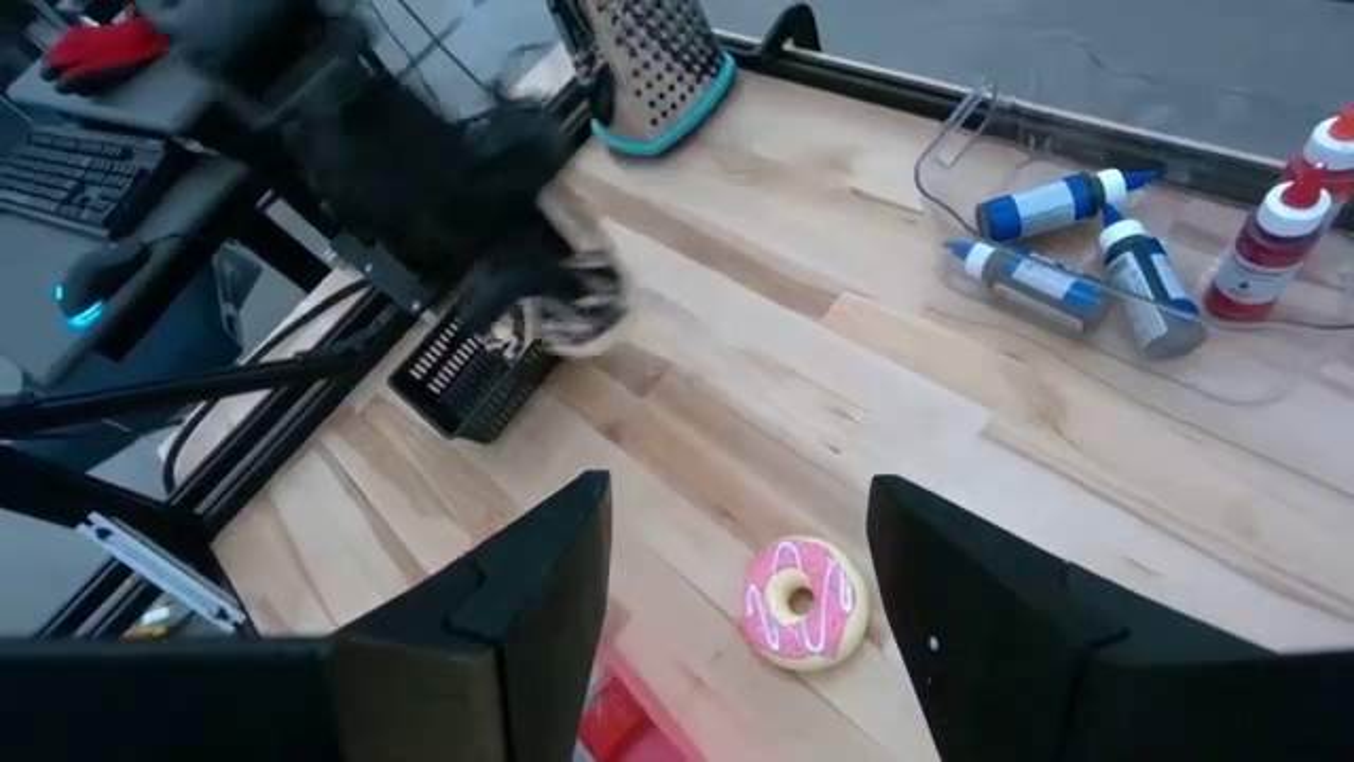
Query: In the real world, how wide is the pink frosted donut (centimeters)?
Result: 7.7 centimetres
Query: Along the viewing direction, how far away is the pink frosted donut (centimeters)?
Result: 41.5 centimetres
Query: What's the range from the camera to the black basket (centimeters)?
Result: 62.6 centimetres
